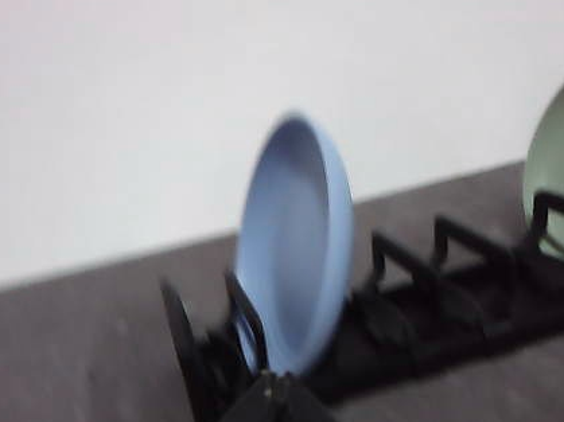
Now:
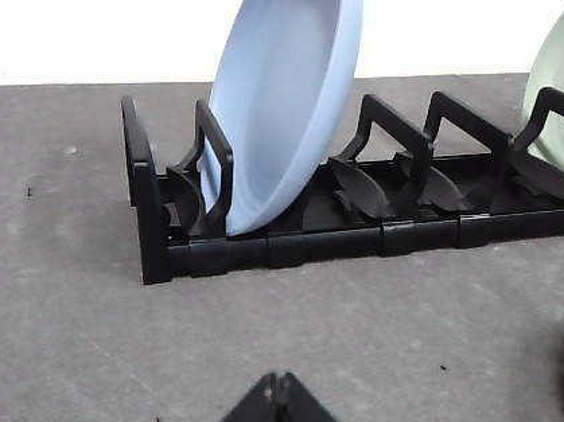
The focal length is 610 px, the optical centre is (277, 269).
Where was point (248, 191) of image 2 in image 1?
[283, 342]
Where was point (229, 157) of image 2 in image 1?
[258, 322]
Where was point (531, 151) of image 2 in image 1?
[541, 246]
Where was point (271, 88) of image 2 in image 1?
[286, 246]
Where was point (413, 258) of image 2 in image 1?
[448, 377]
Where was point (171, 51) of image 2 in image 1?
[198, 215]
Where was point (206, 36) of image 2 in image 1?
[226, 196]
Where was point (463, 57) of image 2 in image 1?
[464, 163]
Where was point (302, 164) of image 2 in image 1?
[321, 320]
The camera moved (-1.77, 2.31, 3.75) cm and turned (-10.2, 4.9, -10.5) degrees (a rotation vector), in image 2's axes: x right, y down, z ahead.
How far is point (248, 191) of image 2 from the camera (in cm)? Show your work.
Match in image 1: (283, 342)
Lens distortion: small
Corrected for the turn = (283, 342) rotated by (10.2, -4.9, 10.5) degrees = (228, 229)
Disparity in y = 229 - 191 = 38 px
Pixels from centre = 229 - 269 = -40 px
Depth = (focal length * move down - pixels from centre * move ahead) / disparity = (610 * 2.31 - (-40) * 3.75) / 38 = (1409.1 - (-150)) / 38 = 1559.1 / 38 = 41.0 cm
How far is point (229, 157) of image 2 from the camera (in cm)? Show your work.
Match in image 1: (258, 322)
Lens distortion: small
Corrected for the turn = (258, 322) rotated by (10.2, -4.9, 10.5) degrees = (206, 204)
Disparity in y = 204 - 157 = 47 px
Pixels from centre = 204 - 269 = -65 px
Depth = (focal length * move down - pixels from centre * move ahead) / disparity = (610 * 2.31 - (-65) * 3.75) / 47 = (1409.1 - (-243.75)) / 47 = 1652.85 / 47 = 35.2 cm
